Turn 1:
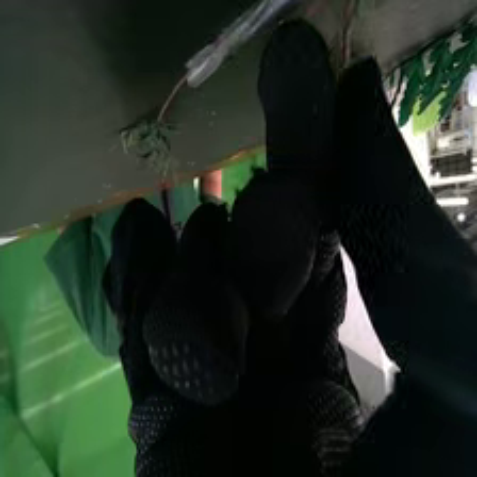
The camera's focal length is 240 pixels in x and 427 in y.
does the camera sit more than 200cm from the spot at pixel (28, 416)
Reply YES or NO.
NO.
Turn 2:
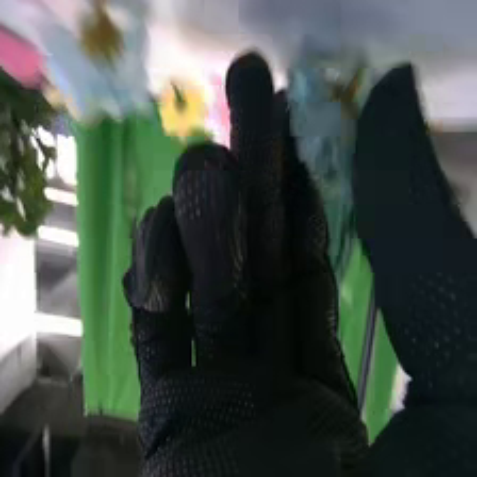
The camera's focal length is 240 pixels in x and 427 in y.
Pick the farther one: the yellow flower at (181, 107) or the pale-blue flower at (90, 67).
yellow flower
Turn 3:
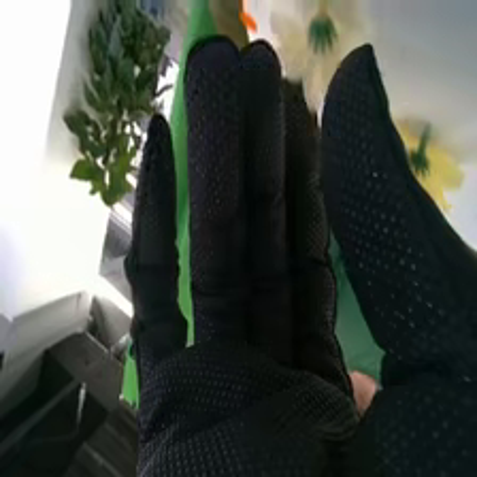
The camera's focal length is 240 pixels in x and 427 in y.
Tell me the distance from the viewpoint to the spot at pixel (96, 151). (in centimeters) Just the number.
247.4
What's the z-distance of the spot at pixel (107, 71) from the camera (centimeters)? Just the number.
223.0
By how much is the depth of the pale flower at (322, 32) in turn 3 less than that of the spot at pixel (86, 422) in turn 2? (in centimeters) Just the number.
220.1
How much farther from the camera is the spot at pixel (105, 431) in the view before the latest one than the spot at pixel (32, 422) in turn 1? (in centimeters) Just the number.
119.6
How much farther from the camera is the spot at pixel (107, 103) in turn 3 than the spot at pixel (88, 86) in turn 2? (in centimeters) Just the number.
222.7
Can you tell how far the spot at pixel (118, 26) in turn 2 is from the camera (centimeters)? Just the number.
9.5
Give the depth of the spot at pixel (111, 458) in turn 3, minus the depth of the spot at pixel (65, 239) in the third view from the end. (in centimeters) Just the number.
147.6
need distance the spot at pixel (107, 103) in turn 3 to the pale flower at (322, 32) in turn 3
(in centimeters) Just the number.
267.0
